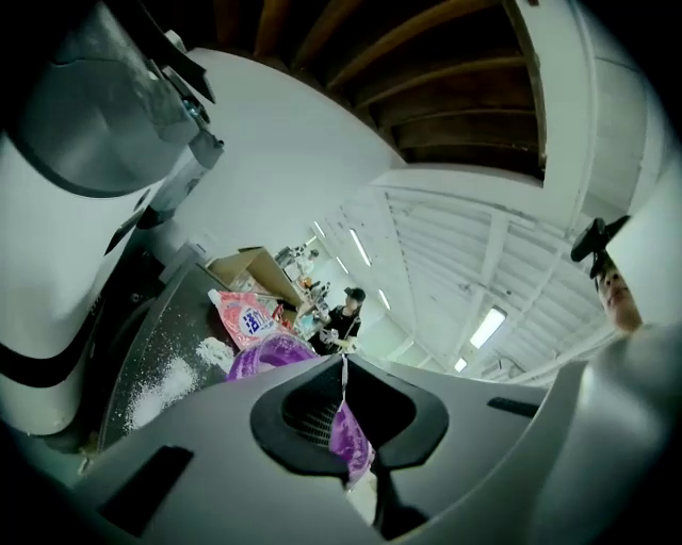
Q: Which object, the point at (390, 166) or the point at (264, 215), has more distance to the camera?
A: the point at (390, 166)
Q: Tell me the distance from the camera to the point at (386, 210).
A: around 255.6 cm
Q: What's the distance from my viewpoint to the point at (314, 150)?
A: around 107.8 cm
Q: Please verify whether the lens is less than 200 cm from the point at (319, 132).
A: yes
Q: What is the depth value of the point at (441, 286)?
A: around 274.6 cm
